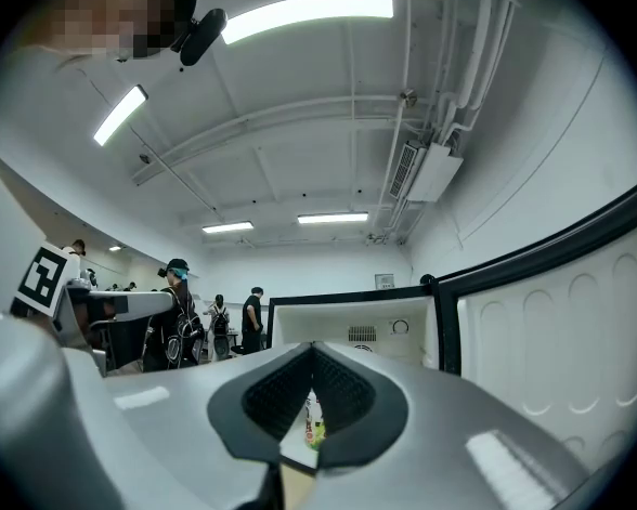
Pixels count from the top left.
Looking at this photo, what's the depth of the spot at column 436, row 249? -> 278 centimeters
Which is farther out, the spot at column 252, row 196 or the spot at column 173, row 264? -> The spot at column 252, row 196
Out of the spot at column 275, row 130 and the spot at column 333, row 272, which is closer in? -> The spot at column 275, row 130
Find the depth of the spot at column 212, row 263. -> 464 centimeters
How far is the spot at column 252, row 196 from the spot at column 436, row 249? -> 380 centimeters
